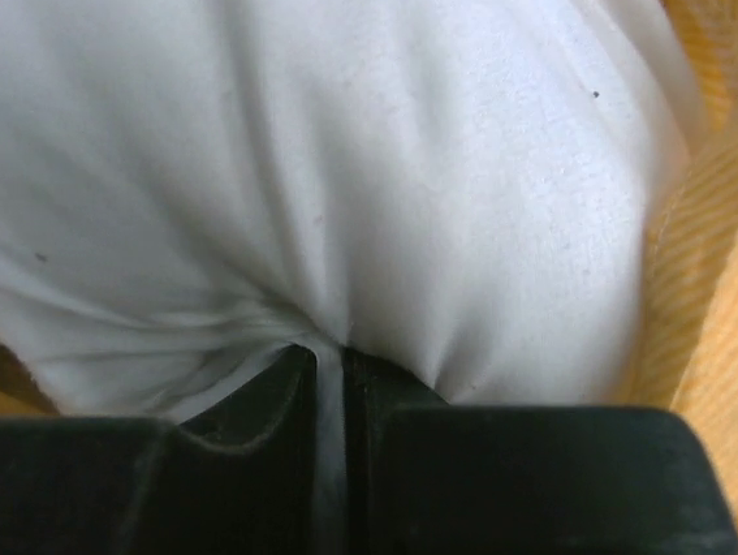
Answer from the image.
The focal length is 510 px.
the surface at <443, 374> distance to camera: 0.11 m
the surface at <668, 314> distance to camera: 0.11 m
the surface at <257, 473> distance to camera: 0.05 m
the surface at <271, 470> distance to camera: 0.06 m
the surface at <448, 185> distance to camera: 0.10 m
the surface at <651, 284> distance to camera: 0.12 m
